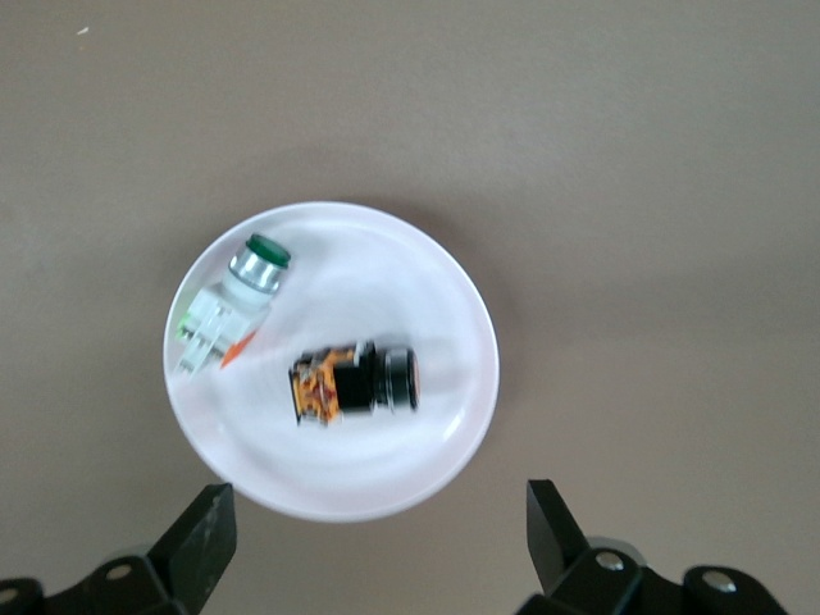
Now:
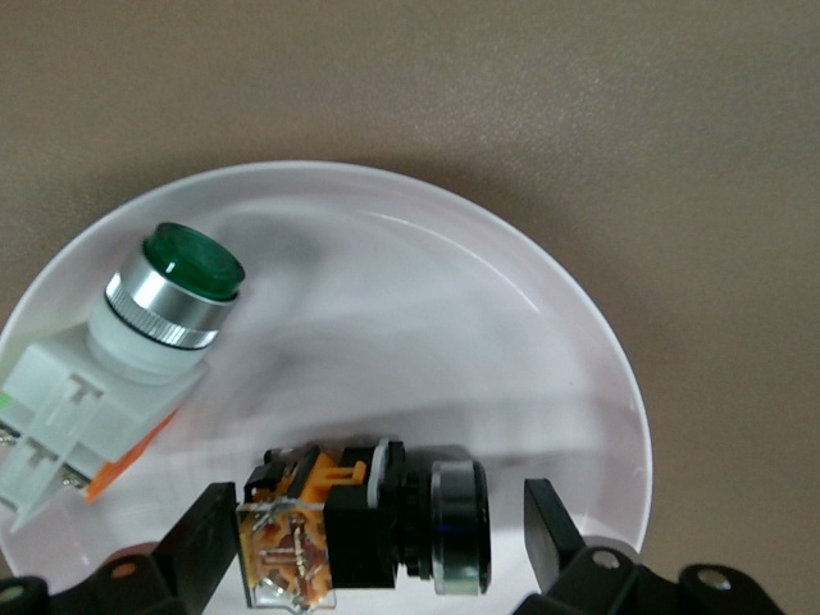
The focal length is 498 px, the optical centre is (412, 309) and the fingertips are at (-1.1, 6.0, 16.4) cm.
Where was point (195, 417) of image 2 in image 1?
[265, 336]
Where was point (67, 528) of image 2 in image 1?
[206, 391]
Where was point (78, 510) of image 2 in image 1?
[213, 379]
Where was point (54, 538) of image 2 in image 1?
[200, 397]
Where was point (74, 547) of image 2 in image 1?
[208, 402]
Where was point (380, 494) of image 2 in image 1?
[360, 360]
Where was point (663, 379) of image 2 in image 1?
[511, 321]
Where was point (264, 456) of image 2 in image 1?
[301, 354]
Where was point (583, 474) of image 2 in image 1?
[463, 360]
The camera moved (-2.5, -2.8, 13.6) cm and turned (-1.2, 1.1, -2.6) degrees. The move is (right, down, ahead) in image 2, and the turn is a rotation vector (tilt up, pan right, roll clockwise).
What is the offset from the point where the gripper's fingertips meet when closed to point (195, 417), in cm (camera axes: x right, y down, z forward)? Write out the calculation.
Same point in image 1: (265, 336)
Lens distortion: small
With the camera's turn undone = (265, 336) rotated by (1.2, -1.1, 2.6) degrees = (254, 319)
Disparity in y = 319 - 417 = -98 px
Pixels from centre = 319 - 309 = 10 px
Depth = (focal length * move down - pixels from centre * move ahead) / disparity = (498 * (-2.8) - 10 * 13.6) / (-98) = (-1394.4 - 136) / (-98) = -1530.4 / (-98) = 15.6 cm
Right of the camera = (x - centre x) * depth / focal length = (195 - 412) * 15.6 / 498 = -6.8 cm
Down from the camera = (y - centre y) * depth / focal length = (417 - 309) * 15.6 / 498 = 3.4 cm
Offset = (right, down, depth) - fingertips = (-6.8, 3.4, 15.6) - (-1.1, 6.0, 16.4) = (-5.7, -2.6, -0.8) cm
Would closing now pinch that exact spot? no
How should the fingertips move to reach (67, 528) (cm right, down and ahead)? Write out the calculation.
Same point in image 1: (206, 391)
Lens distortion: small
With the camera's turn undone = (206, 391) rotated by (1.2, -1.1, 2.6) degrees = (192, 371)
Disparity in y = 371 - 528 = -157 px
Pixels from centre = 371 - 309 = 62 px
Depth = (focal length * move down - pixels from centre * move ahead) / disparity = (498 * (-2.8) - 62 * 13.6) / (-157) = (-1394.4 - 843.2) / (-157) = -2237.6 / (-157) = 14.3 cm
Right of the camera ≈ -10.1 cm
Down from the camera ≈ 6.3 cm
Offset = (right, down, depth) - fingertips = (-10.1, 6.3, 14.3) - (-1.1, 6.0, 16.4) = (-9.0, 0.3, -2.1) cm
Would closing now pinch that exact spot? no
